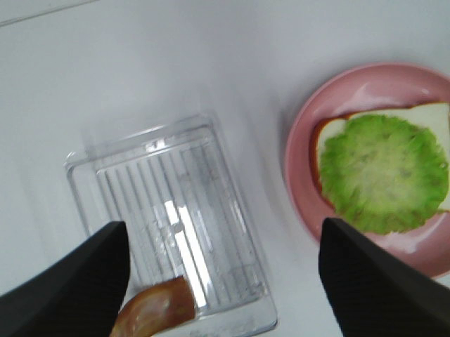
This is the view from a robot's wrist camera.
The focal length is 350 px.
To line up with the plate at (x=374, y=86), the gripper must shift right.
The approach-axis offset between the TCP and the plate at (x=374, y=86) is 24 cm.
